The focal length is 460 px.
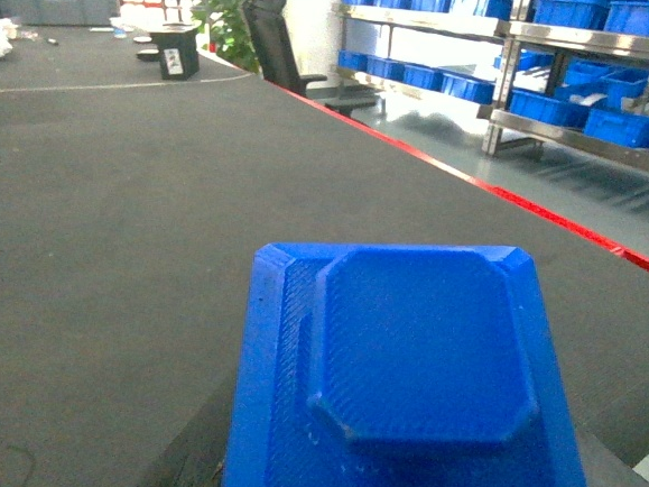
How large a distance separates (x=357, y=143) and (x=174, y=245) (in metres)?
0.504

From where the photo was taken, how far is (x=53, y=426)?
1.069 ft

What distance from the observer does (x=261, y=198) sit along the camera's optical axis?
0.686 meters

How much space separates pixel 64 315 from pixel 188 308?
113mm

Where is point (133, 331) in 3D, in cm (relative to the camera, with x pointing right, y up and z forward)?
(-17.3, -8.0, 41.6)

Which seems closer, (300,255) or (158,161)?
(300,255)

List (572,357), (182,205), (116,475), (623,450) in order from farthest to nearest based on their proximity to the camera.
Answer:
(182,205) → (572,357) → (623,450) → (116,475)

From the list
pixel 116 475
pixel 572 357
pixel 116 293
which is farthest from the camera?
pixel 116 293

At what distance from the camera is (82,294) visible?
1.518 feet

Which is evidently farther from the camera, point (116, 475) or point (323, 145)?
point (323, 145)

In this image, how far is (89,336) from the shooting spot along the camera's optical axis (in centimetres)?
41.0

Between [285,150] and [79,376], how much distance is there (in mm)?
599

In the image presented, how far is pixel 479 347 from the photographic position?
62 millimetres

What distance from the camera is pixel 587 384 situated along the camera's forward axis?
1.235 feet

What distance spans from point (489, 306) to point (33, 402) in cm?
38.6

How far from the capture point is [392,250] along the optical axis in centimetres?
6.8

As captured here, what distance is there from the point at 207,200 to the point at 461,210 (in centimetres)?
37.4

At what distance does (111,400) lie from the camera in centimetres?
34.9

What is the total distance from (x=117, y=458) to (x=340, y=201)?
460mm

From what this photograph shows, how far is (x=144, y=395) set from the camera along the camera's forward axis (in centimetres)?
35.3

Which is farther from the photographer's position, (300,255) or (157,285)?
(157,285)

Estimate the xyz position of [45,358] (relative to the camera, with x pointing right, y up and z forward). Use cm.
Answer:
(-23.3, -9.6, 38.4)

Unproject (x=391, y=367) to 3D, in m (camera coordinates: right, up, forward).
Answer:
(0.009, -0.017, 0.061)
